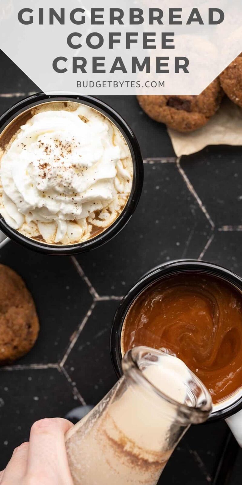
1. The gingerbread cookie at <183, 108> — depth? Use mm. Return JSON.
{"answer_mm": 557}
